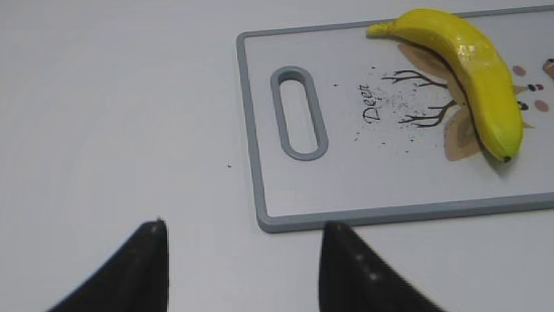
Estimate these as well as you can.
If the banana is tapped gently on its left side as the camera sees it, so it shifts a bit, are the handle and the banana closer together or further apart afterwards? further apart
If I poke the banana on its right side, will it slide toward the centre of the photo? yes
